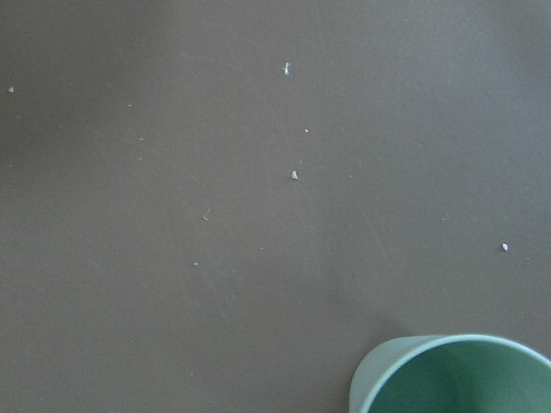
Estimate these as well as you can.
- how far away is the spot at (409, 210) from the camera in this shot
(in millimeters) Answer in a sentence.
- Seen from the camera, the spot at (409, 210) lies at a depth of 227 mm.
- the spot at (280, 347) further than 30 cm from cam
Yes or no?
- no
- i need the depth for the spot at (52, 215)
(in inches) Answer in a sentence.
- The spot at (52, 215) is at a depth of 8.8 in.
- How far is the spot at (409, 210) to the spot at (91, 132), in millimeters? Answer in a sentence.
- The segment joining the spot at (409, 210) and the spot at (91, 132) has a length of 167 mm.
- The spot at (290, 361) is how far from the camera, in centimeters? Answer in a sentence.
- The range from the camera to the spot at (290, 361) is 21.3 cm.
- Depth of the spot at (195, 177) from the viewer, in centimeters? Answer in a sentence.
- The spot at (195, 177) has a depth from the camera of 22.8 cm.
